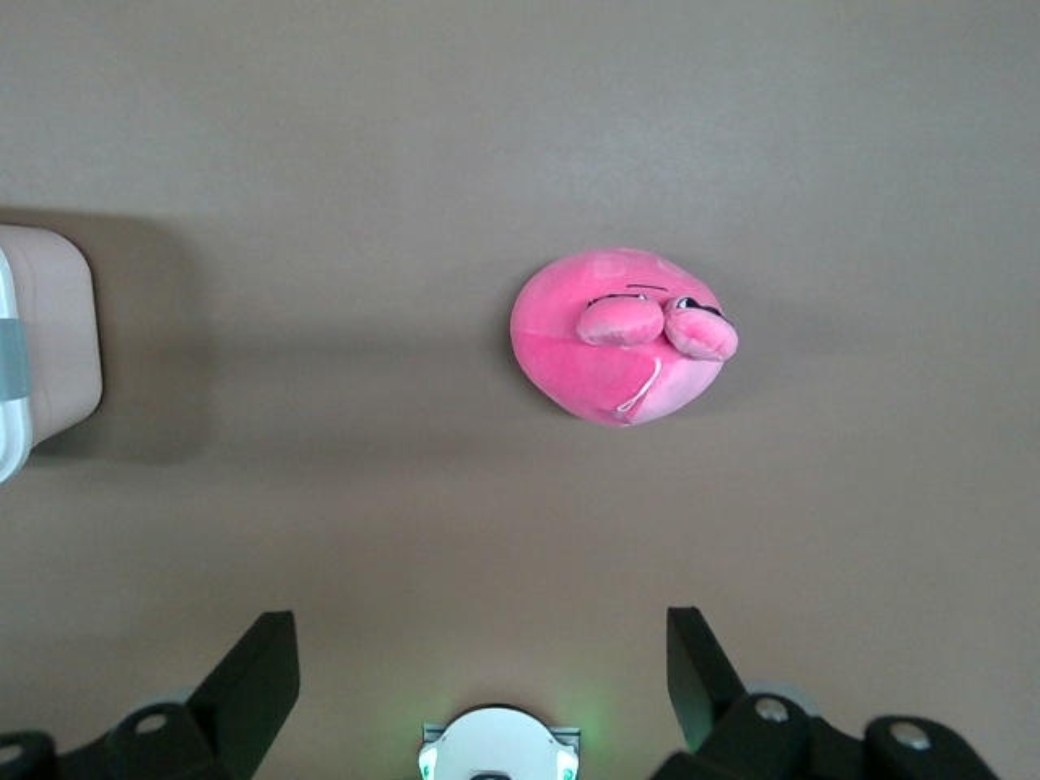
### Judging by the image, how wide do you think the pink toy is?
roughly 16.1 cm

